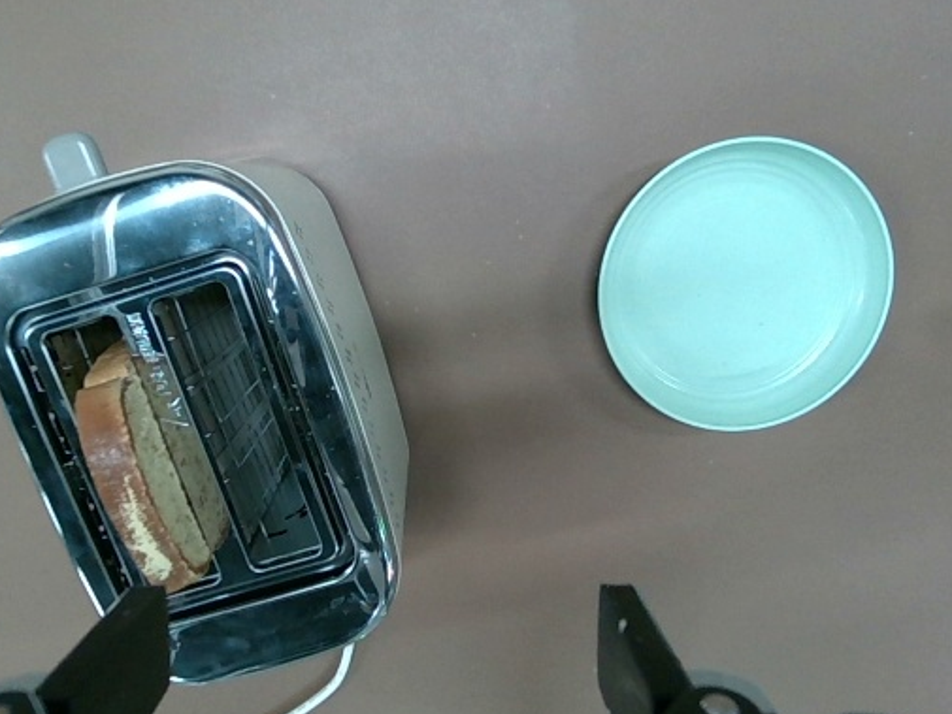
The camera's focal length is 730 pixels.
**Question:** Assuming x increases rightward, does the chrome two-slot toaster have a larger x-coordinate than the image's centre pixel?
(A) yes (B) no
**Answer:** B

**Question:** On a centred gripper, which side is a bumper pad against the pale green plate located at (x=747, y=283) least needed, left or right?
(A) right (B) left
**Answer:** B

